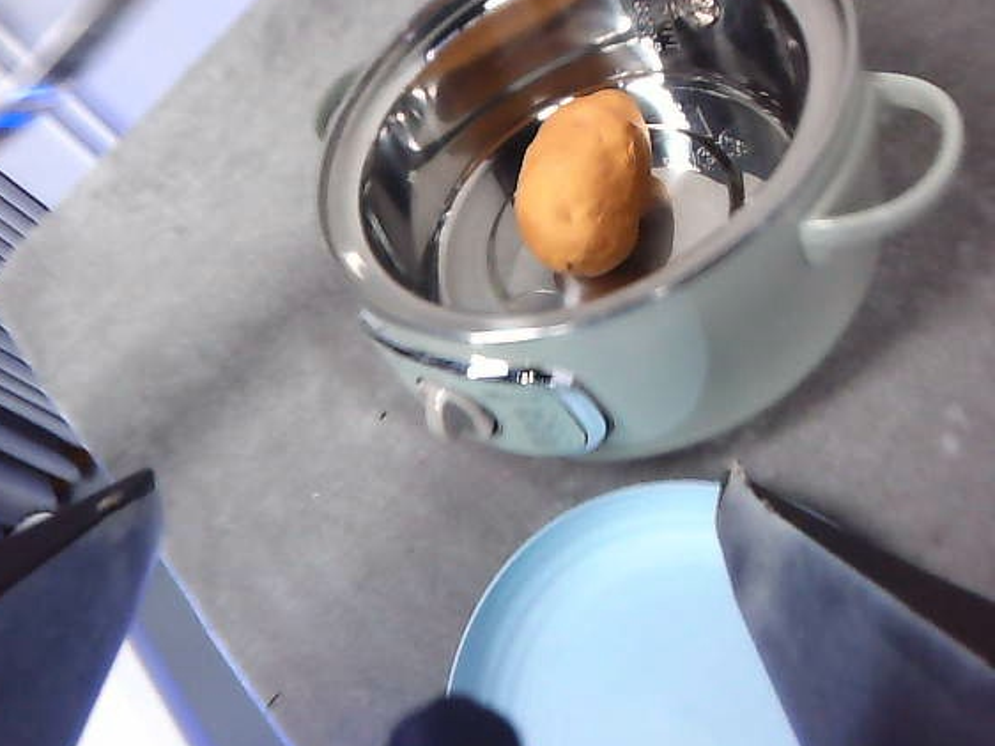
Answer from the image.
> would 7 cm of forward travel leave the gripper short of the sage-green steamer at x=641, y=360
Yes
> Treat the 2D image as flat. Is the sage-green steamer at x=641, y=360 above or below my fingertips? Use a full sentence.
In the 2D image, the sage-green steamer at x=641, y=360 is above the fingertips.
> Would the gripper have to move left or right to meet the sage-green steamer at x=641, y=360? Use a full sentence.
For alignment with the sage-green steamer at x=641, y=360, the direction of travel is right.
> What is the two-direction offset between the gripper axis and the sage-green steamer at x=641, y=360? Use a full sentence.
The alignment correction needed for the sage-green steamer at x=641, y=360 in the gripper's own frame is 7.5 cm right and 4.3 cm down.
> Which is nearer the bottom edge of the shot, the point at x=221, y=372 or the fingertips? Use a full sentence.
The fingertips are nearer the bottom of the shot than the point at x=221, y=372.
